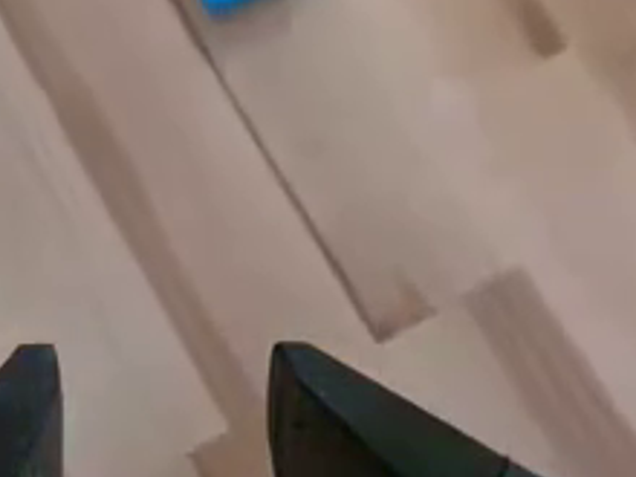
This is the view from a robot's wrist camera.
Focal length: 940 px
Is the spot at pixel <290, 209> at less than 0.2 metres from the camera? No
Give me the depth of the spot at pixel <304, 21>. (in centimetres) 26.7 centimetres
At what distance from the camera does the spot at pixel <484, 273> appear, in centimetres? 26.1 centimetres
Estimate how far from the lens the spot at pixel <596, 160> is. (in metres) 0.271 metres
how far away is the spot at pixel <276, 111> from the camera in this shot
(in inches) 10.3 inches
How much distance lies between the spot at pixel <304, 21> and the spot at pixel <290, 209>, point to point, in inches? 2.1 inches
